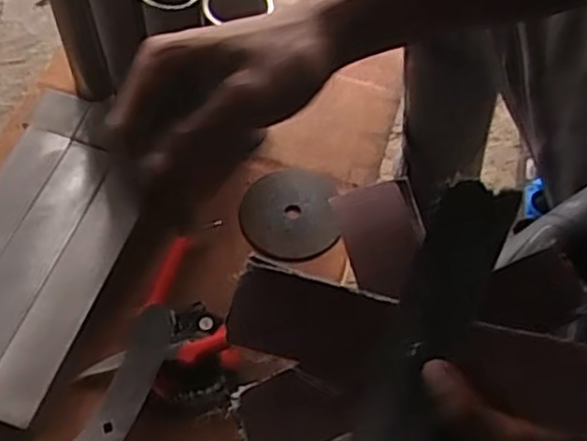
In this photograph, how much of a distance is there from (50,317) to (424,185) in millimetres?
430

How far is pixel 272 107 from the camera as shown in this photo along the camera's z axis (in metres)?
0.334

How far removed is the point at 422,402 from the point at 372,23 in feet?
0.681

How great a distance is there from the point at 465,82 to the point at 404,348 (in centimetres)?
44.8

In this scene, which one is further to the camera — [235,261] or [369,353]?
[235,261]

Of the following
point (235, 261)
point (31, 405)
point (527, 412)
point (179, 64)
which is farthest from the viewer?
point (235, 261)

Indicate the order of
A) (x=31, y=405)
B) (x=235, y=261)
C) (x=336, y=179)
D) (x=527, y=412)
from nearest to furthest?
1. (x=527, y=412)
2. (x=31, y=405)
3. (x=235, y=261)
4. (x=336, y=179)

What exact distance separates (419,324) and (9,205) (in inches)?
17.37

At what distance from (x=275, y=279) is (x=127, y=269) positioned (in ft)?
0.918

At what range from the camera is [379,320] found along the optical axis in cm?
38.0

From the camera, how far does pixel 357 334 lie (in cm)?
37.9

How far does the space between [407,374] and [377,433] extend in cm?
3.6

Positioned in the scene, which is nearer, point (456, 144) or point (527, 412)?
point (527, 412)

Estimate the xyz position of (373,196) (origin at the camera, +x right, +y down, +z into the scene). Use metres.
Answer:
(0.049, -0.015, 0.421)

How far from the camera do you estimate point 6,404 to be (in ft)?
1.823

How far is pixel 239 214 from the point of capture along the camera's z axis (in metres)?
0.669

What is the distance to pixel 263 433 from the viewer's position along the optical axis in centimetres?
36.2

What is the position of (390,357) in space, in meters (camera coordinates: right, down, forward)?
(0.053, 0.075, 0.376)

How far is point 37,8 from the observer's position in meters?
1.205

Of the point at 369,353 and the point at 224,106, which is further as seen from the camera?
the point at 369,353

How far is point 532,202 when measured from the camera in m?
0.996

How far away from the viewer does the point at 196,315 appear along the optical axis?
61.7cm

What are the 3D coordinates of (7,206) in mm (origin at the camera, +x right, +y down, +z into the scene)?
(-273, -13, 649)
